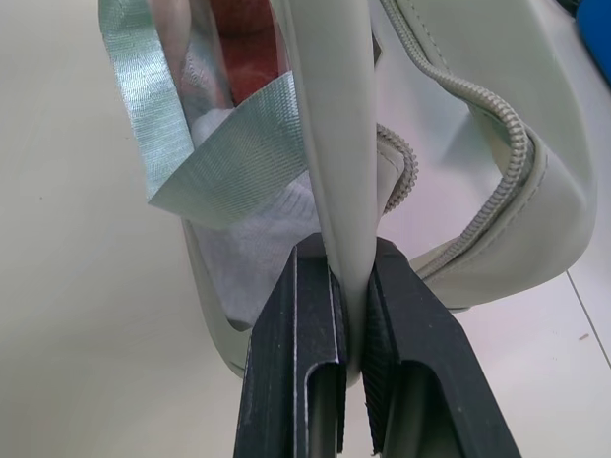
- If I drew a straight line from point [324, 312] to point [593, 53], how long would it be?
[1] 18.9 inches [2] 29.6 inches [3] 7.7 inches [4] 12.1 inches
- 1
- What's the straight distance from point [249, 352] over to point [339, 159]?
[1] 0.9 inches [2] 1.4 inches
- 2
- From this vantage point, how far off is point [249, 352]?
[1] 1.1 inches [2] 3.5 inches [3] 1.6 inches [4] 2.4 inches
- 4
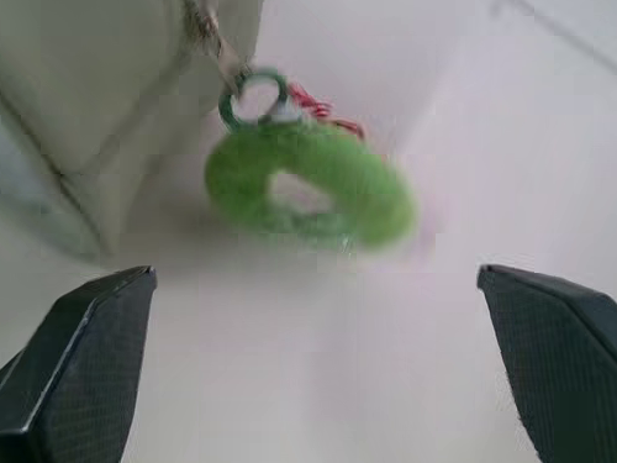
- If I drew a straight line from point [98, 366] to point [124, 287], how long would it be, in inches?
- 0.6 inches
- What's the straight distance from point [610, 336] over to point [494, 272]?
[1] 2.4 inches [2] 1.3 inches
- 2
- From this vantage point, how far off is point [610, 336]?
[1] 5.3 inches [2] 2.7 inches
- 2
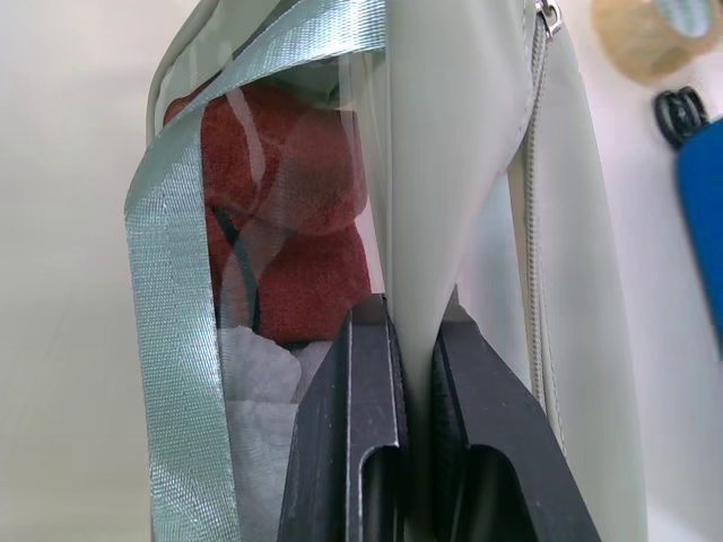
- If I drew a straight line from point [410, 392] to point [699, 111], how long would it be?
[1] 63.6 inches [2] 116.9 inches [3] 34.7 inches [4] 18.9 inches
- 4
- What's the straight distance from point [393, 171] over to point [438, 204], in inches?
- 0.4 inches
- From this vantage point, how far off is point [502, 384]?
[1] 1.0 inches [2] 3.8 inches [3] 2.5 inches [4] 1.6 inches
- 3
